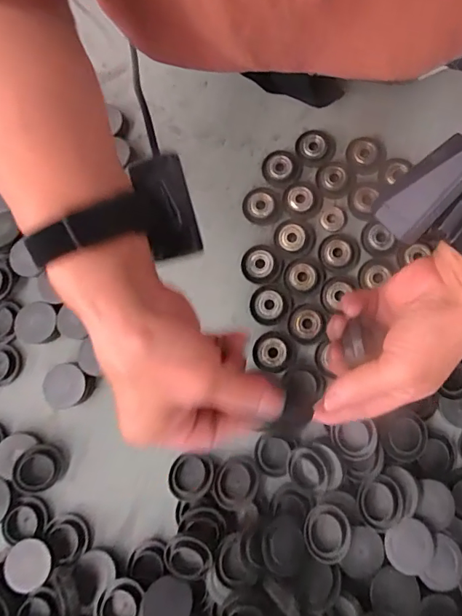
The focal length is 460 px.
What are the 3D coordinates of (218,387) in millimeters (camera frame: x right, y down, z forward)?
(-3, 37, 259)

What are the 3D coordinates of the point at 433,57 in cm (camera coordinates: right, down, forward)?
(10.9, -13.6, 21.1)

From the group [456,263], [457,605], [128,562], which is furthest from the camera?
[128,562]

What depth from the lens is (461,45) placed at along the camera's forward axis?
7.80 inches

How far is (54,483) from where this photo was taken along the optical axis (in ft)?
1.361

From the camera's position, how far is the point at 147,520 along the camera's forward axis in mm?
400

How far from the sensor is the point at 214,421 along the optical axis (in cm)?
29.5

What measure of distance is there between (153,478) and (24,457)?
9.7cm

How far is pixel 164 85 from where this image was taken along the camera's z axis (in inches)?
16.98

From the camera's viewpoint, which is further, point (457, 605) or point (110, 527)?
point (110, 527)

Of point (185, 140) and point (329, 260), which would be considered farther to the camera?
point (185, 140)

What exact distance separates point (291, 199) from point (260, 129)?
7.4 centimetres

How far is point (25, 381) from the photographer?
16.80 inches

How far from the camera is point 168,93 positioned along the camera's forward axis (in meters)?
0.429

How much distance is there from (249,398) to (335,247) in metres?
0.154

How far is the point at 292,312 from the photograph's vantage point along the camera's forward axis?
1.242 feet

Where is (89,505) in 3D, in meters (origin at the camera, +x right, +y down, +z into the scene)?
(-0.097, 0.137, 0.409)

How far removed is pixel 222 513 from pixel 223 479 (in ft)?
0.071

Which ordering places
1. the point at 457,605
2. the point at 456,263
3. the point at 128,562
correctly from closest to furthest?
the point at 456,263 < the point at 457,605 < the point at 128,562

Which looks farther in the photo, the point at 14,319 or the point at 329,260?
the point at 14,319

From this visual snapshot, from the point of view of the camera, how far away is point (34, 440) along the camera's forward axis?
0.419 m

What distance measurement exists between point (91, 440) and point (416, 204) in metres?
0.309

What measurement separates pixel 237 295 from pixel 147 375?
159 mm
